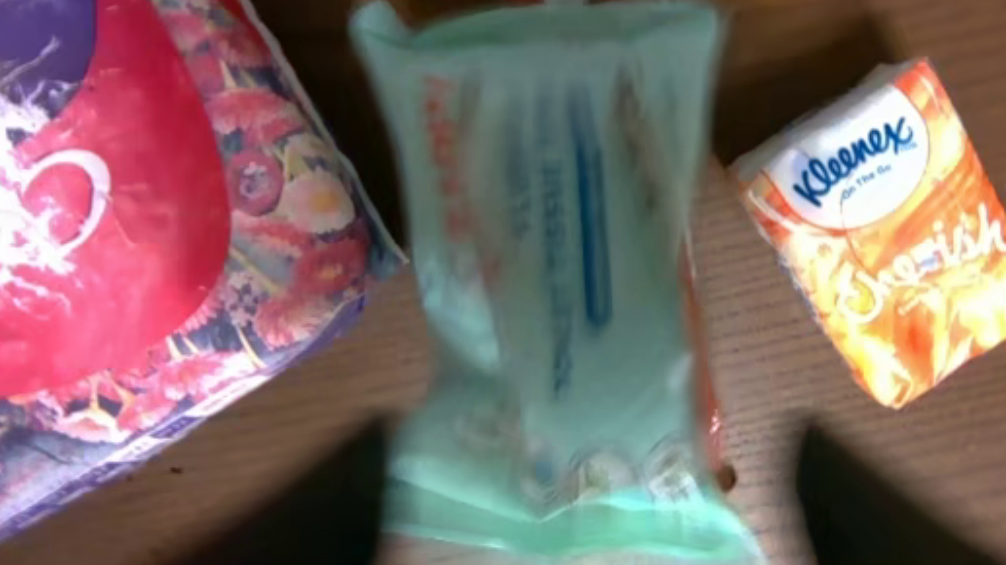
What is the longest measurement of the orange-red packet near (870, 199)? About 7.4 centimetres
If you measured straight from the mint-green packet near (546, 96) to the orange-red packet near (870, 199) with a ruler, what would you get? About 7.9 centimetres
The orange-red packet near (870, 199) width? About 4.9 centimetres
